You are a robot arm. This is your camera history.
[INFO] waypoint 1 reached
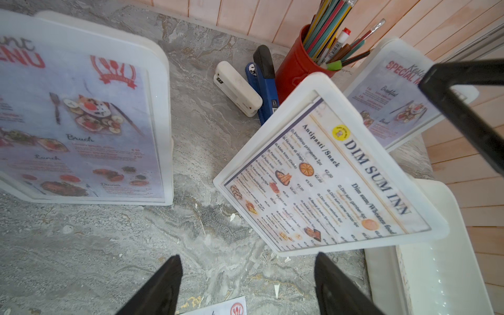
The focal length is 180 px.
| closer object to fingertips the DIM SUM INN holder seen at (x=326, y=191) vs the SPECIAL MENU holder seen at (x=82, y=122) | The DIM SUM INN holder |
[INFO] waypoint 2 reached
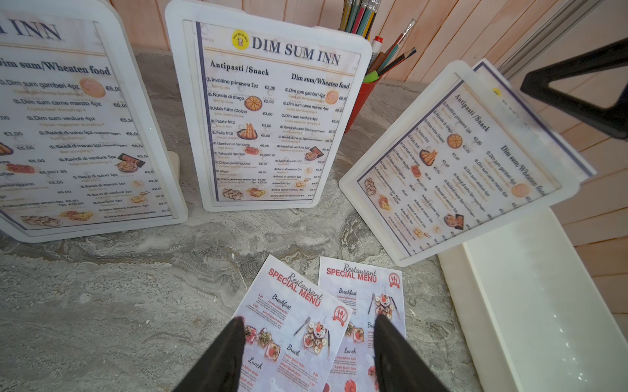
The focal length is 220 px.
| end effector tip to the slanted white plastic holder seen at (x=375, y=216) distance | 27.4 centimeters |
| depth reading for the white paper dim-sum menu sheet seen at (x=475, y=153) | 23.3 centimeters |
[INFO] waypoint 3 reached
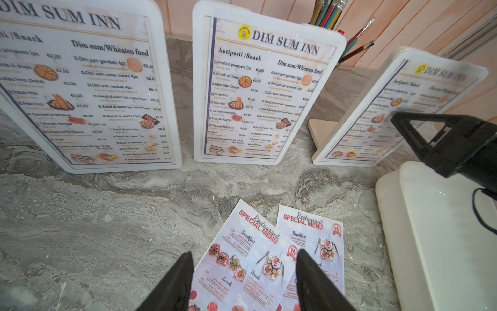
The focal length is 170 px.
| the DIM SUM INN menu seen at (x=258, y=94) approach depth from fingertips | 17.6 centimeters |
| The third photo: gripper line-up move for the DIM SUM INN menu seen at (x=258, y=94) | 1.9 centimeters to the right, 5.6 centimeters up |
